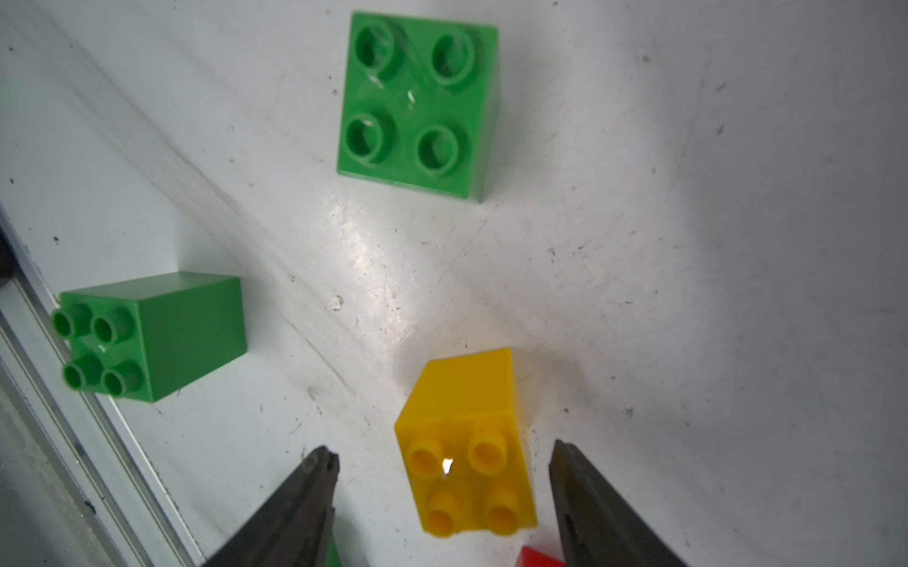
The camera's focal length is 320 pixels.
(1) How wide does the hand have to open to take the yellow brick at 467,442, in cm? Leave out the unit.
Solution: 3.0
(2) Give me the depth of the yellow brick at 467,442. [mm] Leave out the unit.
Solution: 79
